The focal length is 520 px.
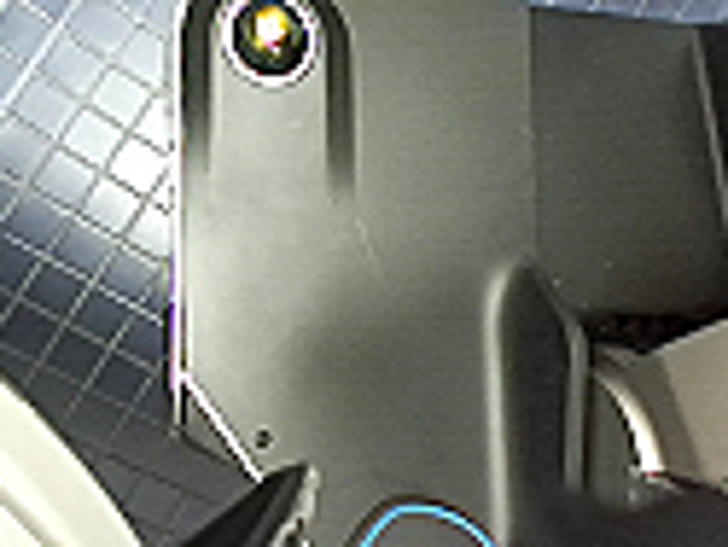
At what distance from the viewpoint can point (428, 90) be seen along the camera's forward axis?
347mm

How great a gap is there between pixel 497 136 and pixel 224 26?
7.32 inches

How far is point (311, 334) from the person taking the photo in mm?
319

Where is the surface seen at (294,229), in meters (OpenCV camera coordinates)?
(-0.043, -0.027, 0.322)

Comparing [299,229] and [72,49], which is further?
[72,49]

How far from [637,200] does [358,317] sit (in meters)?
0.250

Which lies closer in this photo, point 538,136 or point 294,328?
point 294,328

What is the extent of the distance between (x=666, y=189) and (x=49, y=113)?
2.002 feet

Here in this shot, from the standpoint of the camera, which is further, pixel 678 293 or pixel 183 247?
pixel 678 293

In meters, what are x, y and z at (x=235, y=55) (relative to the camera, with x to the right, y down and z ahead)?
(-0.075, -0.129, 0.312)

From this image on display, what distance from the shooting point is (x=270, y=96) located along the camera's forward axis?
319mm

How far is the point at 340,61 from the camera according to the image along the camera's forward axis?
33.2 centimetres

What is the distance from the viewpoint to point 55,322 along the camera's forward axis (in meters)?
0.584

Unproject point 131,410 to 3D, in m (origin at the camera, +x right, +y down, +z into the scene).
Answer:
(-0.265, 0.156, 0.597)

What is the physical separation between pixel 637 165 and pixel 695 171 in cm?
5.4

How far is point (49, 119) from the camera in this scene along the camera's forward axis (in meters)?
0.570

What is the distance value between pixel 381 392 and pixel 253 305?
0.095 m

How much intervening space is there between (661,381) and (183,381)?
0.262 meters

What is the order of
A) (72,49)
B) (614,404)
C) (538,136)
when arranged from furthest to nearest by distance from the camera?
(72,49) > (538,136) > (614,404)

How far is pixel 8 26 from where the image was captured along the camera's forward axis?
1.809 ft

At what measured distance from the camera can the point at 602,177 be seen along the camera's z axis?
40.2cm

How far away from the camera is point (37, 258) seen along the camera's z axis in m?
0.577

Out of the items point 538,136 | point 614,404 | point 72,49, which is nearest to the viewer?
point 614,404
